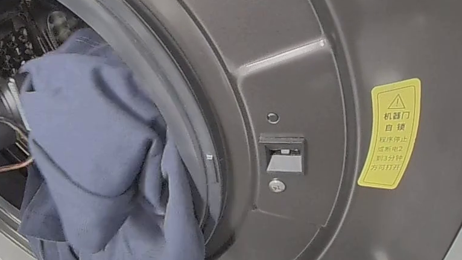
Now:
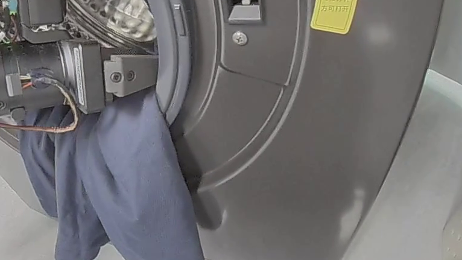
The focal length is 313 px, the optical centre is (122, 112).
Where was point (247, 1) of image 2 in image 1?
[288, 152]
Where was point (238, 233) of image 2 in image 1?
out of view
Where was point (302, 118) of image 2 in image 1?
[339, 256]
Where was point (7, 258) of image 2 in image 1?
out of view
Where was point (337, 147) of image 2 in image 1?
out of view
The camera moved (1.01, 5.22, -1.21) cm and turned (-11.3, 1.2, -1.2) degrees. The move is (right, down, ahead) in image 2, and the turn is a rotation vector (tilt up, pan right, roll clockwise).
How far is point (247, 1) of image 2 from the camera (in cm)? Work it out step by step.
Same point in image 1: (288, 152)
Lens distortion: too large to triangulate
Depth by eye ≈ 15.6 cm
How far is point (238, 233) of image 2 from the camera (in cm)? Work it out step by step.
Same point in image 1: out of view, so can't triangulate
Depth by eye ≈ 31.7 cm
